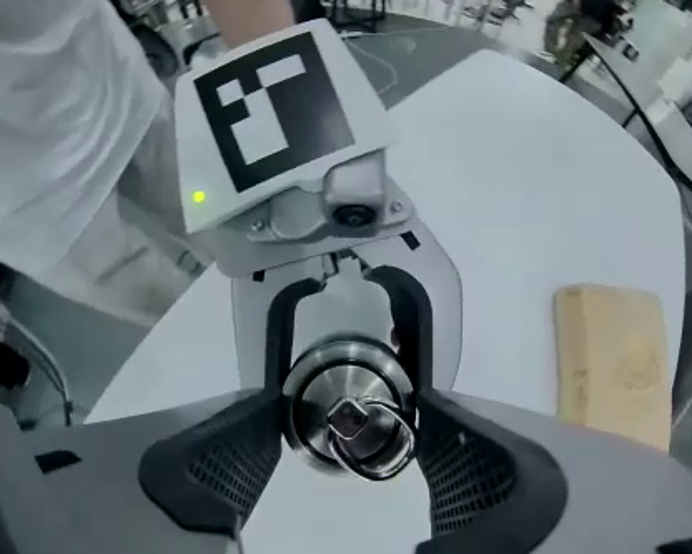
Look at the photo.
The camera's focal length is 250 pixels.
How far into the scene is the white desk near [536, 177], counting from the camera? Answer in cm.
28.8 cm
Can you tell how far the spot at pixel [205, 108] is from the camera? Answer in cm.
7.6 cm
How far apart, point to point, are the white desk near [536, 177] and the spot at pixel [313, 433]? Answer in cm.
39.8 cm
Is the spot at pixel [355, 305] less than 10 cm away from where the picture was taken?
no
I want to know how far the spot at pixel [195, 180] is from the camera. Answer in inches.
3.3 in
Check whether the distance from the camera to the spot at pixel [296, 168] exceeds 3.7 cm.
yes
